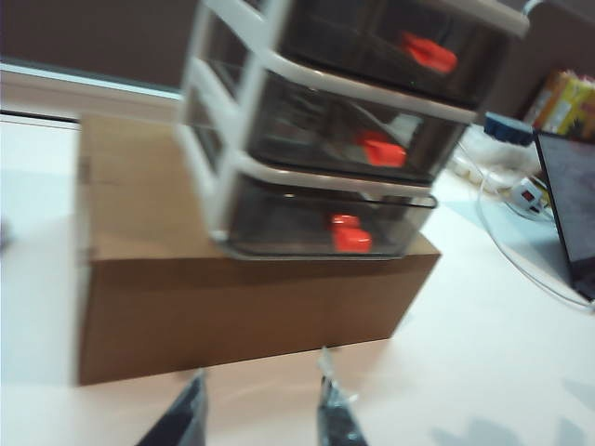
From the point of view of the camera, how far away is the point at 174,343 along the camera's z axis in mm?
258

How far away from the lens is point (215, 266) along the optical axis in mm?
238

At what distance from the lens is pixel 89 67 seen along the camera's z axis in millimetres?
566

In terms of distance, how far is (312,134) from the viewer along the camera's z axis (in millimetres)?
219

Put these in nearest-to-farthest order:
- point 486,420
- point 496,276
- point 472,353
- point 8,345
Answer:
point 8,345 → point 486,420 → point 472,353 → point 496,276

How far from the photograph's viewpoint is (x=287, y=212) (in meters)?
0.233

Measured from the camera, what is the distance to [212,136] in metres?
0.280

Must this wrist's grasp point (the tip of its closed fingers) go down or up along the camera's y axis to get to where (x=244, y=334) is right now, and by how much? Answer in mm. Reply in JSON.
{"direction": "down", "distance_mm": 36}

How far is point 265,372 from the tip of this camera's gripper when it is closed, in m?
0.208

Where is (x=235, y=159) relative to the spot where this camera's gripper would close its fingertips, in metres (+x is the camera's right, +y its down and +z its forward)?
(-0.026, -0.071, 0.121)

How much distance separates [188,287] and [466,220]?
20.62 inches

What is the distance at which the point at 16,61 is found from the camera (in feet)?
1.734

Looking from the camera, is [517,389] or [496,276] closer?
[517,389]

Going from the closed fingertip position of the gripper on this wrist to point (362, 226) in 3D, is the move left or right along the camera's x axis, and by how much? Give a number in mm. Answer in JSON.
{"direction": "right", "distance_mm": 44}

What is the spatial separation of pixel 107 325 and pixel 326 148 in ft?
0.497

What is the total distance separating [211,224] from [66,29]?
0.449 meters

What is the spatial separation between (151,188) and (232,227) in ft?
0.262

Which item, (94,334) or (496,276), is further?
(496,276)

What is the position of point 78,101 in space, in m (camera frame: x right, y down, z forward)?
(-0.305, -0.165, 0.570)

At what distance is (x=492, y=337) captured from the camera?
1.350ft

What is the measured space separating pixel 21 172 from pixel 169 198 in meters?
0.221

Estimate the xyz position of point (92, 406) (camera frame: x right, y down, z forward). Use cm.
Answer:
(-11.8, 10.1, 23.5)

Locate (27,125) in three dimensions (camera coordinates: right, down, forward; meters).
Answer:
(-0.311, -0.110, 0.475)

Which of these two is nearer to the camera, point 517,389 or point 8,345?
point 8,345

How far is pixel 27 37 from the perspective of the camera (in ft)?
1.695

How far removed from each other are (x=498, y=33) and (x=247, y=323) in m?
0.226

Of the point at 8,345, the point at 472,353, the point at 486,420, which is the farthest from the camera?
the point at 472,353
